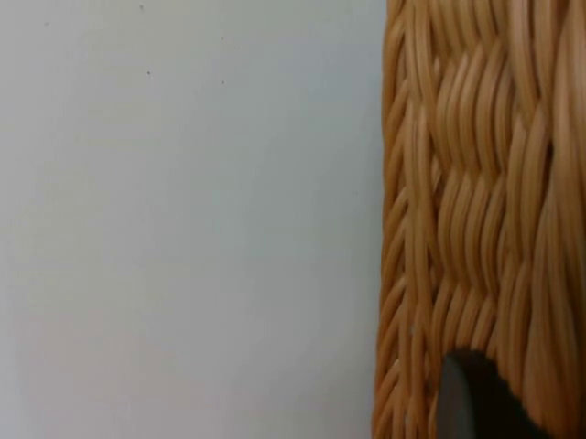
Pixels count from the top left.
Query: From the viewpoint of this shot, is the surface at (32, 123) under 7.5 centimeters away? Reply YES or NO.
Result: NO
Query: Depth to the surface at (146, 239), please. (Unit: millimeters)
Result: 208 millimeters
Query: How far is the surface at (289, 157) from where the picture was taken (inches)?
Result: 9.4 inches
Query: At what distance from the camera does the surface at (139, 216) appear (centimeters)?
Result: 20.7 centimeters
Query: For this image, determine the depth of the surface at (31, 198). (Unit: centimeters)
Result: 18.9 centimeters
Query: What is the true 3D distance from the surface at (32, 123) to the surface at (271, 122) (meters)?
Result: 0.090 meters
